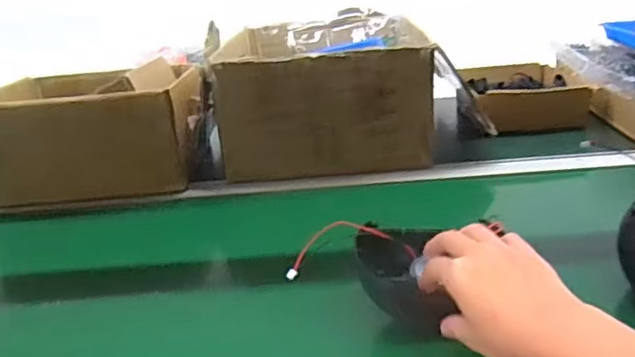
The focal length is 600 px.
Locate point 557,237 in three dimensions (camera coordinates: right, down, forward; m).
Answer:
(0.348, 0.084, 0.848)

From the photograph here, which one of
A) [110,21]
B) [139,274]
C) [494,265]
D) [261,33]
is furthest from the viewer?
[110,21]

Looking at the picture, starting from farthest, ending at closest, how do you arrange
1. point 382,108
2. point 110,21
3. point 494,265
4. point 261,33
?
point 110,21, point 261,33, point 382,108, point 494,265

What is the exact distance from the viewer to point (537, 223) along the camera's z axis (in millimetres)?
856

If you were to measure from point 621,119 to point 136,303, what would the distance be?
0.756 m

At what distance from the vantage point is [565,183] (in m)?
0.823

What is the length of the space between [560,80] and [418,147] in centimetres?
36.5

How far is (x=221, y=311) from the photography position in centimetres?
89.7

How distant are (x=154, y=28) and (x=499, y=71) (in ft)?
4.140

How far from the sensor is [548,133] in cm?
100.1

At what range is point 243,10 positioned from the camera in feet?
6.580

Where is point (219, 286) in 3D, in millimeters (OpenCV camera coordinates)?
(-141, 156, 897)

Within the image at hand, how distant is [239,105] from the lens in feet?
2.601

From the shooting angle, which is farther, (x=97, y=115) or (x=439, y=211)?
(x=439, y=211)

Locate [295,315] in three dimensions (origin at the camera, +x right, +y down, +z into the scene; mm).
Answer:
(-31, 200, 898)

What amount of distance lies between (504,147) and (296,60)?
18.56 inches

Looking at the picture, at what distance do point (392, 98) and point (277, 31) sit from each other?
17.63 inches

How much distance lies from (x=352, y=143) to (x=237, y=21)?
134.2 centimetres

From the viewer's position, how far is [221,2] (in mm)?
1967

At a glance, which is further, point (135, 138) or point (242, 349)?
point (242, 349)

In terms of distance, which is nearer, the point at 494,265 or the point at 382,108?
the point at 494,265

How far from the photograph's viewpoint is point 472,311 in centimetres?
38.3

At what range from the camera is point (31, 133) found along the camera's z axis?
825 millimetres
